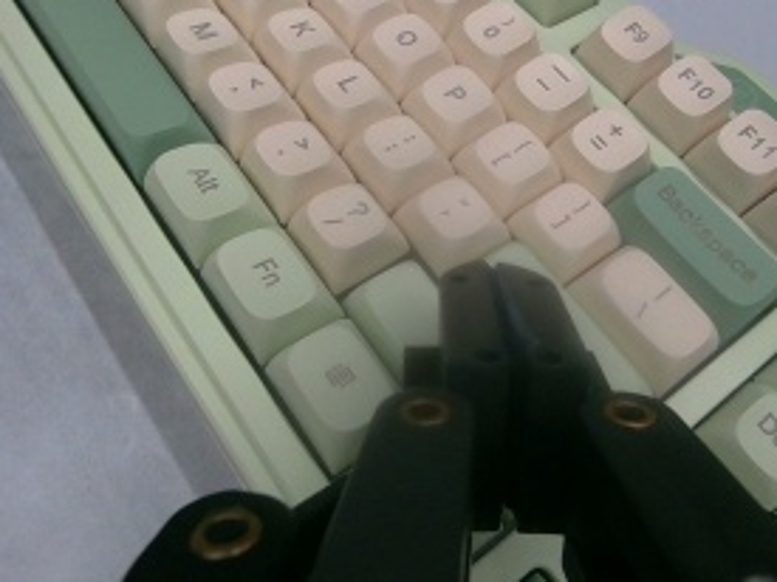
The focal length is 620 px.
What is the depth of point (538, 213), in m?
0.123
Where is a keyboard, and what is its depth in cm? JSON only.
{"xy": [329, 125], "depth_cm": 12.9}
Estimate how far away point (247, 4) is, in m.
0.139
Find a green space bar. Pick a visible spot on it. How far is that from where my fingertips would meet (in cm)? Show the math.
Where the fingertips would meet: at (487, 335), depth ≈ 11.2 cm
Green space bar: at (142, 111), depth ≈ 12.2 cm
Forward = object depth - fingertip depth = 12.2 - 11.2 = 1.0 cm
Right of the fingertips ≈ -6.8 cm
Down from the fingertips ≈ -4.4 cm
Straight-line distance = √(forward² + right² + down²) = √(1.0² + (-6.8)² + (-4.4)²) = 8.2 cm
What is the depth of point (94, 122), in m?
0.129
